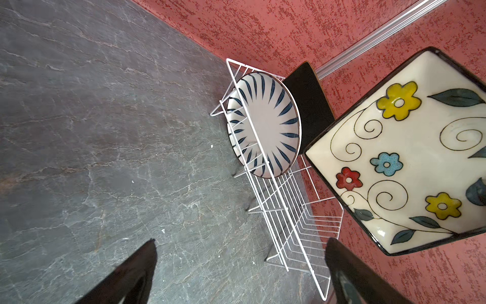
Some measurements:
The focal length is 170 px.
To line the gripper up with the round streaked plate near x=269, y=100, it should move 56 mm right and 23 mm up.
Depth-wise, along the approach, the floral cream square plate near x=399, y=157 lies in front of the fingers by 189 mm.
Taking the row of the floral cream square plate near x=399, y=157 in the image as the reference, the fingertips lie below it.
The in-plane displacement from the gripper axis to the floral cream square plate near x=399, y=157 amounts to 270 mm right and 51 mm down.
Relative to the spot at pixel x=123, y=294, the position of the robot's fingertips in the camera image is higher.
